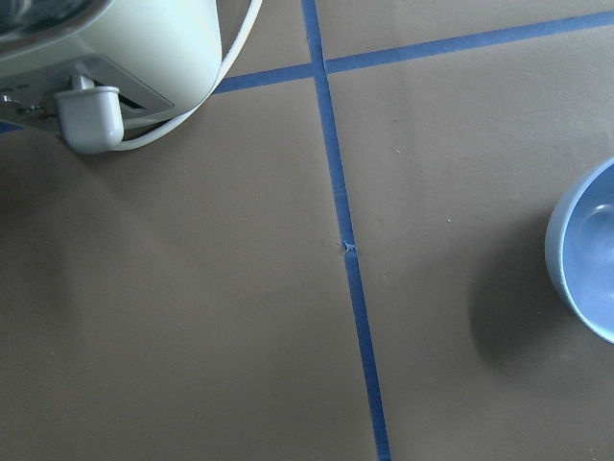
**Question:** what is distance of the spot at (59, 301) to the camera
**Answer:** 32.7cm.

**Question:** For the log: distance between the spot at (467, 30) and the spot at (381, 183)?
**Answer:** 12.3cm.

**Question:** So how far away from us is the spot at (507, 16) in this picture?
**Answer:** 31.4cm.

**Question:** How far is the spot at (341, 385) from where the picture was taken?
**Answer:** 33.2cm.

